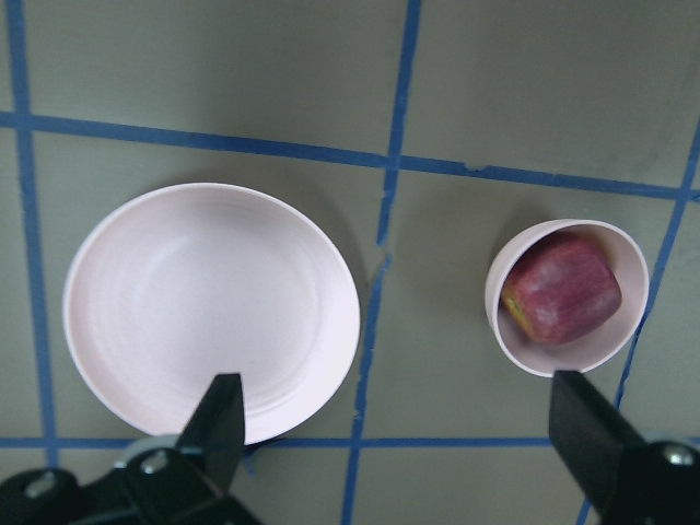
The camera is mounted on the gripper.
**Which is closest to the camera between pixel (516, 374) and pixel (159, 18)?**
pixel (159, 18)

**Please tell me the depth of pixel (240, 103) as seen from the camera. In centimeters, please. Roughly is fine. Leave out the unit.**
34

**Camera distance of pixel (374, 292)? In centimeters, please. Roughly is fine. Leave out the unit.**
39

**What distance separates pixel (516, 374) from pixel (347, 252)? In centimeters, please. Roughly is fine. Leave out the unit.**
19

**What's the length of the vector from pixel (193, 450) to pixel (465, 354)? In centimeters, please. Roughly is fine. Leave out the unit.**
34

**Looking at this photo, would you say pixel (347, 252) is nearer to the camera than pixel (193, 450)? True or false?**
false

